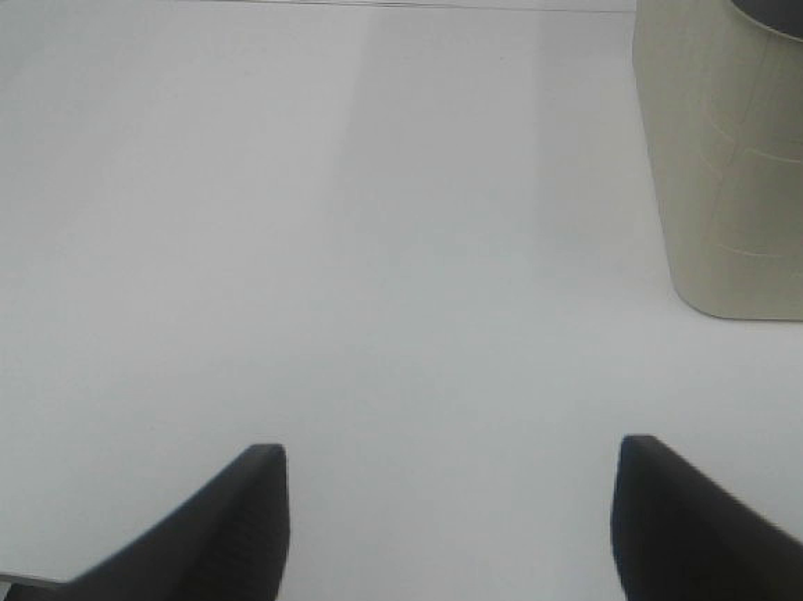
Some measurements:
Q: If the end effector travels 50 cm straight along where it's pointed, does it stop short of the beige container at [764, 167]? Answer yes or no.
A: no
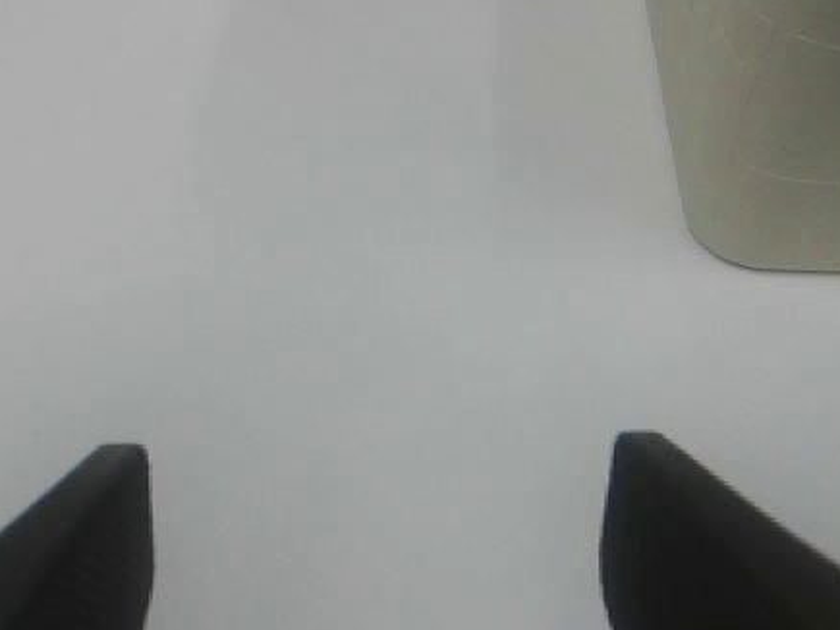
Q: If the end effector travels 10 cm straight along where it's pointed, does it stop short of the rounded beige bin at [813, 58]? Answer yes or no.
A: yes
